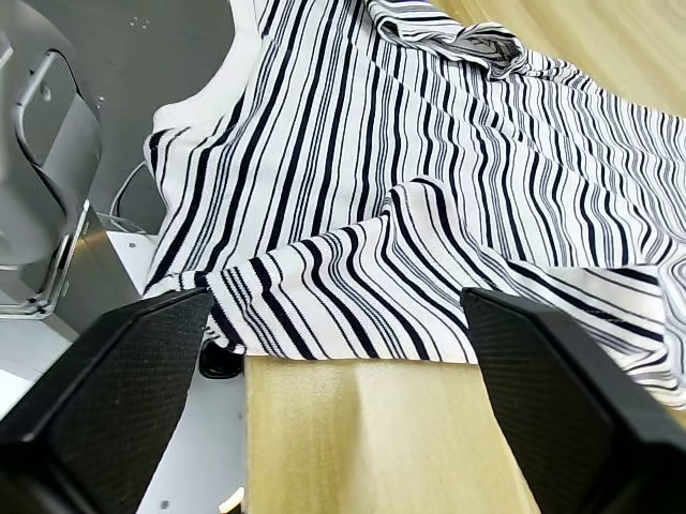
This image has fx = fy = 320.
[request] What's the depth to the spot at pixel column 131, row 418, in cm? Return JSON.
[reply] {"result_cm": 6.4}
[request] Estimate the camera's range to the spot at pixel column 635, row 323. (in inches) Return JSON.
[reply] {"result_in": 5.1}
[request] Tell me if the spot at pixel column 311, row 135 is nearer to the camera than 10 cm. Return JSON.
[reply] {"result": false}
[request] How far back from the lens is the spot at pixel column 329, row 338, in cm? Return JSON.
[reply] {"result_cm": 12.0}
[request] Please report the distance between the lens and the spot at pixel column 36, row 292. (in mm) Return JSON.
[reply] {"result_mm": 229}
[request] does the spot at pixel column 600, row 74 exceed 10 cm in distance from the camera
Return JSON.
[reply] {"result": true}
